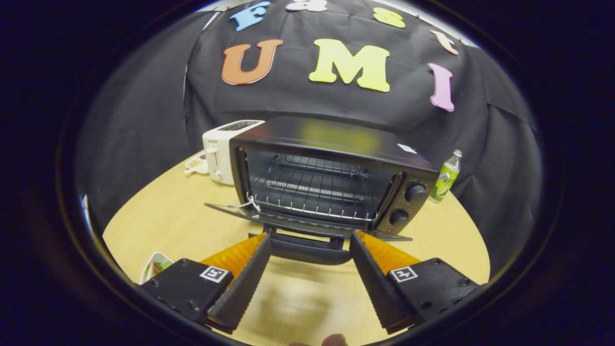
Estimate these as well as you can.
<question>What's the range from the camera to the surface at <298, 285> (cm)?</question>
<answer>Roughly 18.4 cm.</answer>
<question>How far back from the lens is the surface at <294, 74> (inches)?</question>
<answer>Roughly 21.5 in.</answer>
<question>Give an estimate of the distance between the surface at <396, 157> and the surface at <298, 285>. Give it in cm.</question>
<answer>Roughly 27.7 cm.</answer>
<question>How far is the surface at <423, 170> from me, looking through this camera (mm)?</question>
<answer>Roughly 188 mm.</answer>
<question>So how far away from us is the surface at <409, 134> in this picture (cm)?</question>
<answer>Roughly 60.7 cm.</answer>
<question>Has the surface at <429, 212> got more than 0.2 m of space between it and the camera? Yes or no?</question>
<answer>Yes.</answer>
